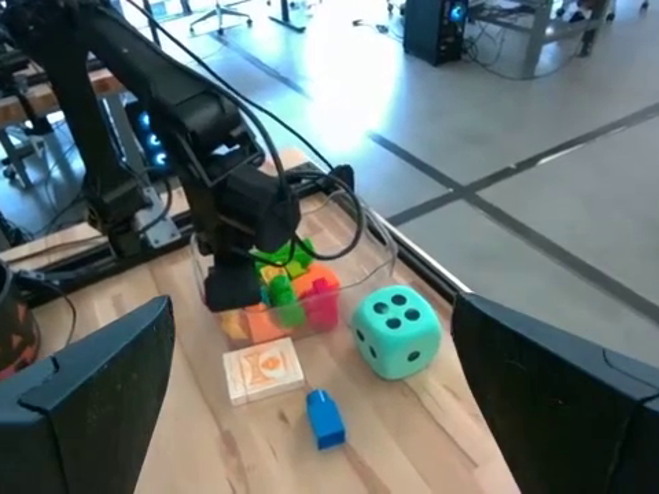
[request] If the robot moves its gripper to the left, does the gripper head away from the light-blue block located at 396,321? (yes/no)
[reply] yes
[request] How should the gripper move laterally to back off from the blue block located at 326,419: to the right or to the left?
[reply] left
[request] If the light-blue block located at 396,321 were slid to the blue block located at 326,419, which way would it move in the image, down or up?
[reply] down
